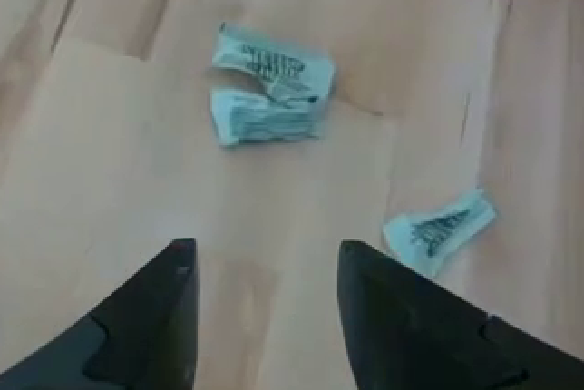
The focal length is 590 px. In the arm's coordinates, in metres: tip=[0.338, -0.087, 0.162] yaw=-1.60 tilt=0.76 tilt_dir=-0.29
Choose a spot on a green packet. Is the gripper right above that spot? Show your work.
Green packet: pixel (291, 69)
Where the gripper would land: (158, 338)
Gap right in the picture ≈ 0.060 m
Gap up in the picture ≈ 0.129 m
Picture right, in the arm's axes = (cos(yaw), sin(yaw)) = (cos(-1.60), sin(-1.60)) = (-0.029, -1.000)
Picture up, in the arm's axes = (-sin(yaw), cos(yaw)) = (1.000, -0.029)
Move = gap right · picture right + gap up · picture up = 0.060 · (-0.029, -1.000) + 0.129 · (1.000, -0.029) = (0.127, -0.064) m
Goal = tip + move = (0.338, -0.087) + (0.127, -0.064) = (0.465, -0.151) m
Distance to move = √(0.127² + (-0.064)²) = 0.142 m
Lined up (within 0.02 m)? 0.142 ≥ 0.02, so no
